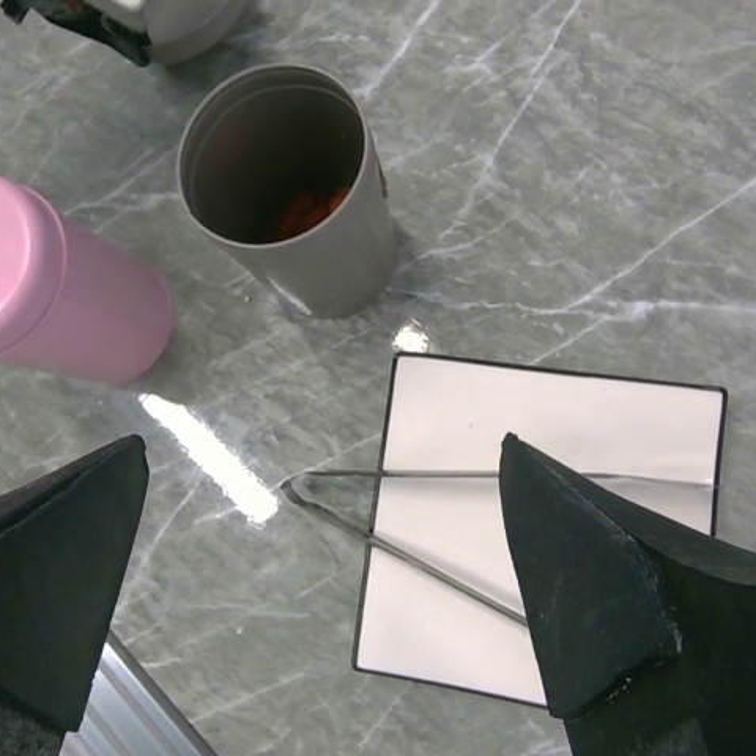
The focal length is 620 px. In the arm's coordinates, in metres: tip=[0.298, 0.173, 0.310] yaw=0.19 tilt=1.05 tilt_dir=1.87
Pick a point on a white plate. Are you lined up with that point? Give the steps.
White plate: pixel (550, 426)
Spot straight below the gripper: (417, 468)
Offset right in the picture: about 0.088 m
Offset up in the picture: about 0.028 m
Picture right, in the arm's axes = (cos(yaw), sin(yaw)) = (cos(0.19), sin(0.19)) = (0.982, 0.189)
Picture up, in the arm's axes = (-sin(yaw), cos(yaw)) = (-0.189, 0.982)
Move = offset right * picture right + offset up * picture up = 0.088 * (0.982, 0.189) + 0.028 * (-0.189, 0.982) = (0.081, 0.044) m
New position = tip + move = (0.298, 0.173) + (0.081, 0.044) = (0.379, 0.217) m
Distance to move = sqrt(0.081^2 + 0.044^2) = 0.092 m
Lined up (within 0.02 m)? 0.092 >= 0.02, so no
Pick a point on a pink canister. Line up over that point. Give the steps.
Pink canister: pixel (16, 282)
Spot straight below the gripper: (417, 468)
Offset right in the picture: about -0.200 m
Offset up in the picture: about 0.097 m
Picture right, in the arm's axes = (cos(yaw), sin(yaw)) = (cos(0.19), sin(0.19)) = (0.982, 0.189)
Picture up, in the arm's axes = (-sin(yaw), cos(yaw)) = (-0.189, 0.982)
Move = offset right * picture right + offset up * picture up = -0.200 * (0.982, 0.189) + 0.097 * (-0.189, 0.982) = (-0.215, 0.057) m
New position = tip + move = (0.298, 0.173) + (-0.215, 0.057) = (0.083, 0.230) m
Distance to move = sqrt((-0.215)^2 + 0.057^2) = 0.222 m
Lined up before the move (within 0.02 m)? 0.222 >= 0.02, so no
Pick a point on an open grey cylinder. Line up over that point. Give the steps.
Open grey cylinder: pixel (285, 191)
Spot straight below the gripper: (417, 468)
Offset right in the picture: about -0.087 m
Offset up in the picture: about 0.193 m
Picture right, in the arm's axes = (cos(yaw), sin(yaw)) = (cos(0.19), sin(0.19)) = (0.982, 0.189)
Picture up, in the arm's axes = (-sin(yaw), cos(yaw)) = (-0.189, 0.982)
Move = offset right * picture right + offset up * picture up = -0.087 * (0.982, 0.189) + 0.193 * (-0.189, 0.982) = (-0.122, 0.173) m
New position = tip + move = (0.298, 0.173) + (-0.122, 0.173) = (0.176, 0.346) m
Distance to move = sqrt((-0.122)^2 + 0.173^2) = 0.212 m
Lined up before the move (within 0.02 m)? 0.212 >= 0.02, so no
